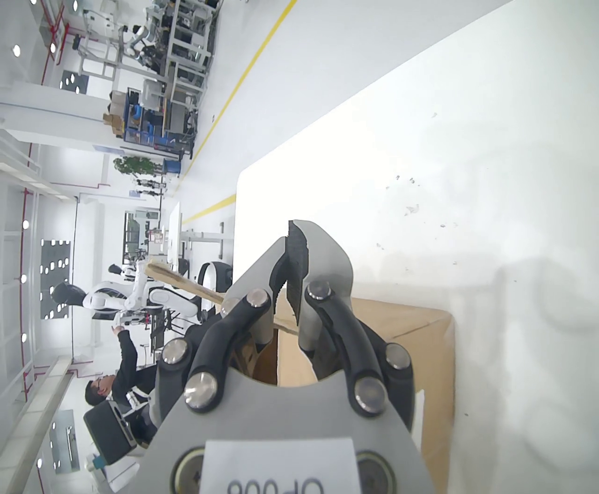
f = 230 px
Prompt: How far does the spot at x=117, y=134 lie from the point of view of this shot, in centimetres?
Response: Looks like 495.5 centimetres.

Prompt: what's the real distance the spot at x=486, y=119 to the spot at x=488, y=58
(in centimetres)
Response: I get 6.1 centimetres.

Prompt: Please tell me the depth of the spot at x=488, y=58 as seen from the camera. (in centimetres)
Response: The camera is 18.7 centimetres from the spot at x=488, y=58.

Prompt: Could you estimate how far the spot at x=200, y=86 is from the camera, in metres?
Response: Its depth is about 4.521 metres.

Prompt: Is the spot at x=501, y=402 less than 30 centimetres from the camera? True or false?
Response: true

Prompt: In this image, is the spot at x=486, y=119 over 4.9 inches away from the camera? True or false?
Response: true

